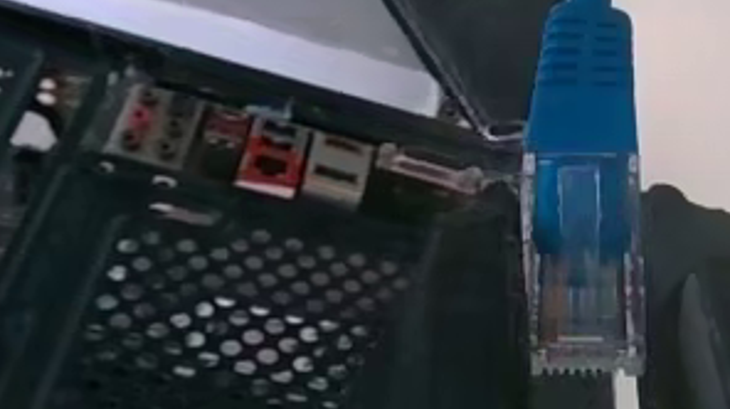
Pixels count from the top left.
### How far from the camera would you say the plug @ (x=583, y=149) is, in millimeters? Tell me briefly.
The z-distance from the camera to the plug @ (x=583, y=149) is 89 mm.

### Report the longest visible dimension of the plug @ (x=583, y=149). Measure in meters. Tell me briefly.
The longest visible dimension of the plug @ (x=583, y=149) is 0.036 m.

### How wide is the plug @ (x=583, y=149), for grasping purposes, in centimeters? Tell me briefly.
The breadth of the plug @ (x=583, y=149) is about 1.0 cm.

